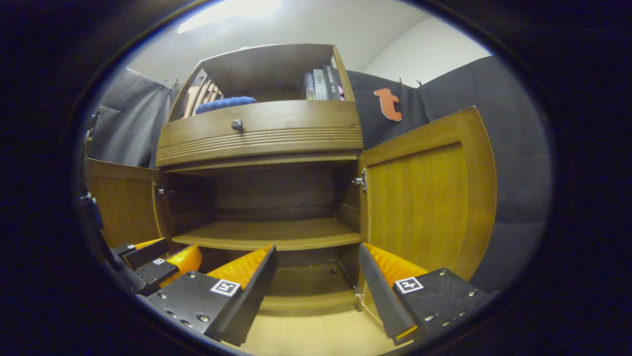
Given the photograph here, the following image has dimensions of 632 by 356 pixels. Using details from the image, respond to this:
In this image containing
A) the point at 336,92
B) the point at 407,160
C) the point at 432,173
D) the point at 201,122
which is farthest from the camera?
the point at 336,92

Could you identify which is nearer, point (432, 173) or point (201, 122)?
point (432, 173)

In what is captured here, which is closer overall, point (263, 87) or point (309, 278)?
point (309, 278)

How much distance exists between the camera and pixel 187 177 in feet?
1.33

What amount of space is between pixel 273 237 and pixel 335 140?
12.95 inches

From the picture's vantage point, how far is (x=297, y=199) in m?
0.68

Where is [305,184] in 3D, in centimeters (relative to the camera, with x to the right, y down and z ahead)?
(-4.7, 1.4, 68.8)

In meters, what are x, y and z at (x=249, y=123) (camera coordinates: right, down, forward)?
(-0.145, -0.141, 0.297)

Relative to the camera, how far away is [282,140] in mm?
304

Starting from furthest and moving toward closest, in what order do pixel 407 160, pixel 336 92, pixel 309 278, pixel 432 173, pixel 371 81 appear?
1. pixel 371 81
2. pixel 309 278
3. pixel 336 92
4. pixel 407 160
5. pixel 432 173

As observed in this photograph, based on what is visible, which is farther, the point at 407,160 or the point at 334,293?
the point at 334,293

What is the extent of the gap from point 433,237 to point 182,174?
24.50 inches

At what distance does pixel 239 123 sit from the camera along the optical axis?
28.2 centimetres

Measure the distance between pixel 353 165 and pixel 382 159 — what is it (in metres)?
0.14

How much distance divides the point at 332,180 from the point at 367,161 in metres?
0.39

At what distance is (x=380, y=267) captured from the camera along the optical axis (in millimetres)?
101

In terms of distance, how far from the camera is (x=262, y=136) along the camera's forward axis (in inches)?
11.78

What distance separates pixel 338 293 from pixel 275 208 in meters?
0.48

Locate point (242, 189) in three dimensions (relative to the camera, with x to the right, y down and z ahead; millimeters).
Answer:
(-332, 36, 651)

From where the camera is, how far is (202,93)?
1.465ft

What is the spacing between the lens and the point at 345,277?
1.829 ft

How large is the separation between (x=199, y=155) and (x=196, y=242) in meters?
0.26

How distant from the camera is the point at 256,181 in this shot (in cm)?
66.1
